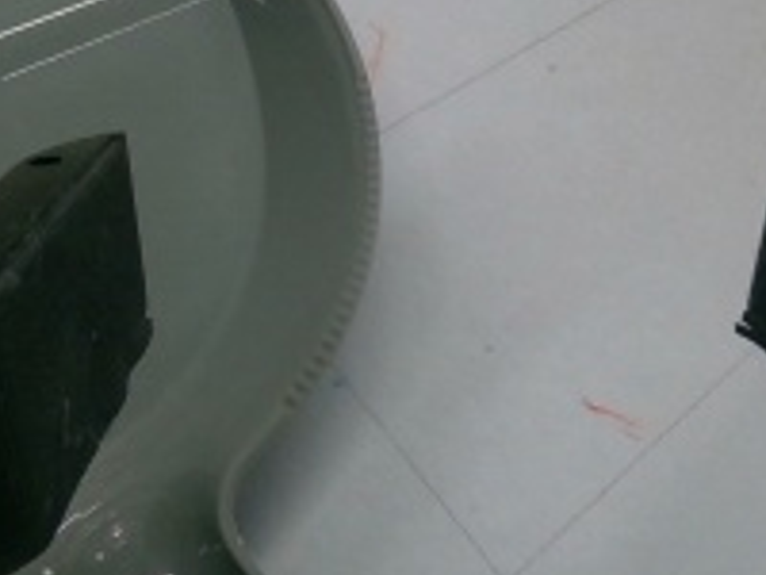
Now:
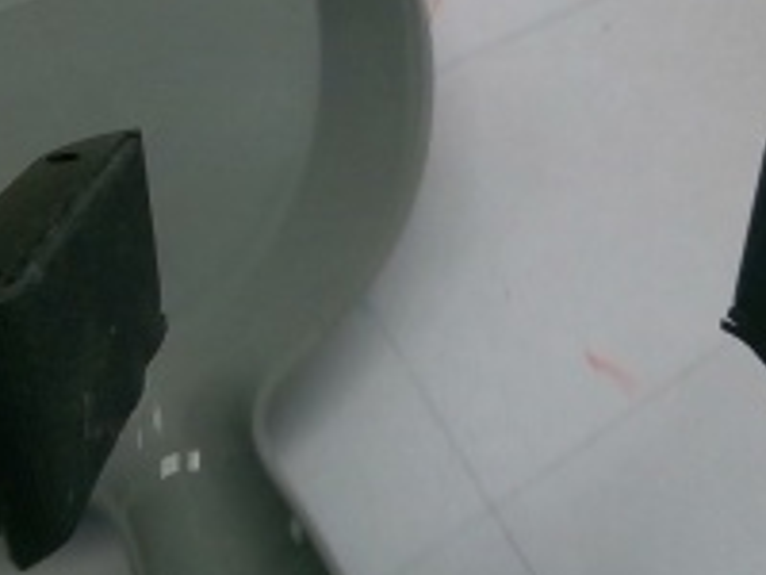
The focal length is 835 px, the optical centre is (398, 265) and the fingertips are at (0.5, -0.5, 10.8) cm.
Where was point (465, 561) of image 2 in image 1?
out of view
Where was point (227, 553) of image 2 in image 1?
out of view
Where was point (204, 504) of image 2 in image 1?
out of view
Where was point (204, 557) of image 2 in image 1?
out of view
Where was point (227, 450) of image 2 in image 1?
[197, 551]
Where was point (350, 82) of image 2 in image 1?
[295, 151]
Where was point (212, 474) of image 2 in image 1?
out of view
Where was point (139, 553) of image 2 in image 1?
out of view
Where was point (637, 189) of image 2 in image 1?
[610, 224]
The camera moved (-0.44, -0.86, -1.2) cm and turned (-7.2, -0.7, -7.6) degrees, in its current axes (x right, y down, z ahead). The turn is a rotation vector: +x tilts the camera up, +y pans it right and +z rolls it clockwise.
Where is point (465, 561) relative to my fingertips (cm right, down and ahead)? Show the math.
Match in image 1: out of view, so can't triangulate
Depth by eye: about 16.8 cm
Right of the camera = (x - centre x) * depth / focal length = (465 - 398) * 16.8 / 835 = 1.3 cm
Down from the camera = (y - centre y) * depth / focal length = (561 - 265) * 16.8 / 835 = 6.0 cm
From the fingertips = (right, down, depth) - fingertips = (1.3, 6.0, 16.8) - (0.5, -0.5, 10.8) = (0.8, 6.5, 6.0) cm
Would closing now pinch that exact spot? no
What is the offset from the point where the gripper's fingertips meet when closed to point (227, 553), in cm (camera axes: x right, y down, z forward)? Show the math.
Match in image 1: out of view, so can't triangulate
Depth by eye: about 14.4 cm
Right of the camera = (x - centre x) * depth / focal length = (227 - 398) * 14.4 / 835 = -2.9 cm
Down from the camera = (y - centre y) * depth / focal length = (553 - 265) * 14.4 / 835 = 5.0 cm
From the fingertips = (right, down, depth) - fingertips = (-2.9, 5.0, 14.4) - (0.5, -0.5, 10.8) = (-3.4, 5.5, 3.6) cm
Would closing now pinch that exact spot? no
